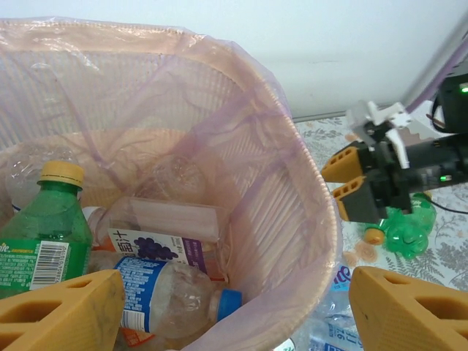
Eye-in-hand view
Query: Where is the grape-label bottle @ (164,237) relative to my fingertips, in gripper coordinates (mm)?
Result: Left: 64 mm / down: 92 mm / forward: 143 mm
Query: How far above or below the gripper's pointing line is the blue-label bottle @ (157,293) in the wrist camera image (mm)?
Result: Down: 117 mm
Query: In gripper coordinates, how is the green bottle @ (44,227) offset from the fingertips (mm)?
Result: Left: 135 mm / down: 49 mm / forward: 96 mm
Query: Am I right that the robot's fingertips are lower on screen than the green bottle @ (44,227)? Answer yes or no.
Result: Yes
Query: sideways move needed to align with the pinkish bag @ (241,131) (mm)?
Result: Right: 5 mm
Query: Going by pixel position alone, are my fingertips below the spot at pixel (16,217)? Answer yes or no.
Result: Yes
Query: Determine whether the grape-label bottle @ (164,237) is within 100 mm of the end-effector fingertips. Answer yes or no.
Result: No
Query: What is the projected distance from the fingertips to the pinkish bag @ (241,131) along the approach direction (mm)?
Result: 165 mm
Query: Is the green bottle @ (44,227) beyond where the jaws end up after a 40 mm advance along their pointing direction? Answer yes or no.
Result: Yes
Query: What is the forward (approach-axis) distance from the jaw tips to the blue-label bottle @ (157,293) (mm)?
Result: 101 mm
